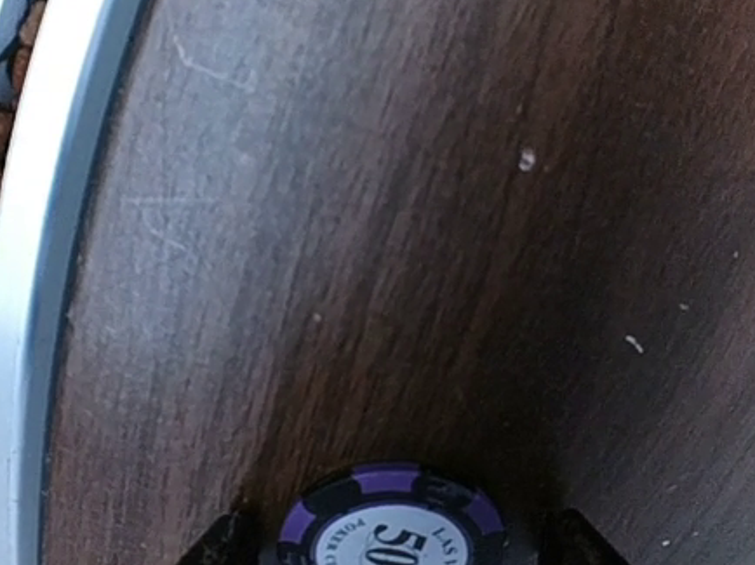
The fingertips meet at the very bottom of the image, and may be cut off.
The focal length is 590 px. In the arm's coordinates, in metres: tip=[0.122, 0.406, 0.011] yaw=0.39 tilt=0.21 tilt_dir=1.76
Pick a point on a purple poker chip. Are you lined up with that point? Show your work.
Purple poker chip: pixel (392, 545)
Spot straight below the gripper: (400, 543)
Offset right in the image ≈ -0.001 m
Offset up in the image ≈ 0.002 m
Image right, in the arm's axes = (cos(yaw), sin(yaw)) = (cos(0.39), sin(0.39)) = (0.925, 0.380)
Image up, in the arm's axes = (-sin(yaw), cos(yaw)) = (-0.380, 0.925)
Move = offset right · image right + offset up · image up = -0.001 · (0.925, 0.380) + 0.002 · (-0.380, 0.925) = (-0.002, 0.001) m
Target = tip + move = (0.122, 0.406) + (-0.002, 0.001) = (0.120, 0.407) m
Length of the move = √((-0.002)² + 0.001²) = 0.002 m
Lined up (within 0.02 m)? 0.002 < 0.02, so yes
